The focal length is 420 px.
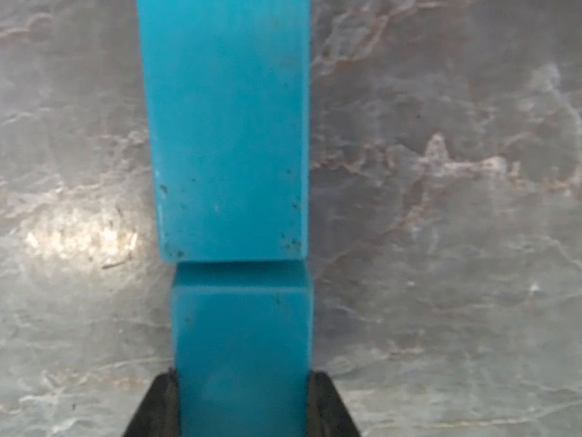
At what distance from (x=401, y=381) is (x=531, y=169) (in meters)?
0.057

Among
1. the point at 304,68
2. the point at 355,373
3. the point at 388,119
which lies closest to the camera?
the point at 304,68

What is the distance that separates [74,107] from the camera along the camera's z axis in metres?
0.083

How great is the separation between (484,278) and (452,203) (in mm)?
20

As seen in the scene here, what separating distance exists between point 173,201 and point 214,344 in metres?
0.029

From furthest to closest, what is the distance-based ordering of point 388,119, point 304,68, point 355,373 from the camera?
point 355,373, point 388,119, point 304,68

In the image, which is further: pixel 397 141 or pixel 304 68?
pixel 397 141

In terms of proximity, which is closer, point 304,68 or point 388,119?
point 304,68

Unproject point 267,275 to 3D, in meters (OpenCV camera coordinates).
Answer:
(-0.005, 0.010, 0.087)

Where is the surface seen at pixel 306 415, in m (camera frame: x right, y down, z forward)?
(0.002, 0.037, 0.094)

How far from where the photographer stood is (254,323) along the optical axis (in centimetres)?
8.7

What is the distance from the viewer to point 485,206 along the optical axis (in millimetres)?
104

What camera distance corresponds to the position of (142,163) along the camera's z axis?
0.089m

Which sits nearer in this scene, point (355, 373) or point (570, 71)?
point (570, 71)

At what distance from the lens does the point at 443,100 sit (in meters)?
0.093

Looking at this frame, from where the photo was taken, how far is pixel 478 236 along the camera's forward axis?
0.106 meters

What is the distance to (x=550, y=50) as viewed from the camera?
0.302 ft

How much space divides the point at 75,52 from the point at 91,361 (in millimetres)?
71

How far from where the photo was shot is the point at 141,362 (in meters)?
0.107

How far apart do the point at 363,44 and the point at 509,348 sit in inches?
3.16

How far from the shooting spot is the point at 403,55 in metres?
0.089

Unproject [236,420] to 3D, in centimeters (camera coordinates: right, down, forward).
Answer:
(-1.2, 3.9, 9.4)
